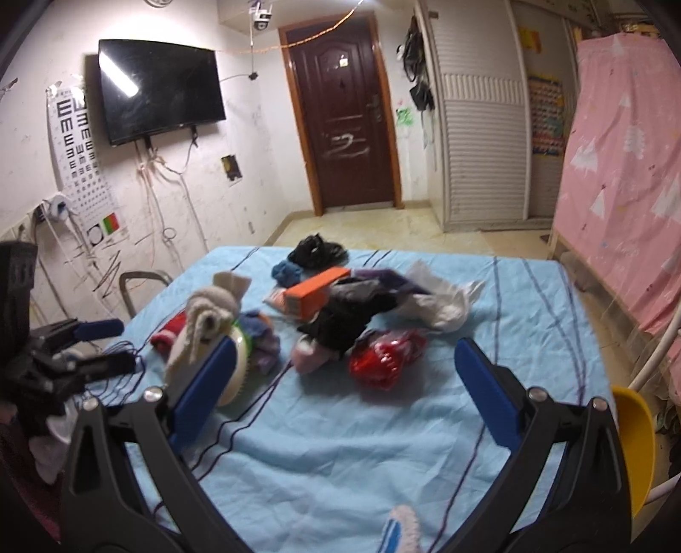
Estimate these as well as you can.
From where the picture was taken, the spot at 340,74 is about 2.0 metres away.
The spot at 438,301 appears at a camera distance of 0.2 metres.
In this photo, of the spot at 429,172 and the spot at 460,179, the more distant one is the spot at 429,172.
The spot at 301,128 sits 2.2 metres from the camera.
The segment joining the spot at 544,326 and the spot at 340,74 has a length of 2.6 metres.
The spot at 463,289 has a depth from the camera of 0.2 metres.
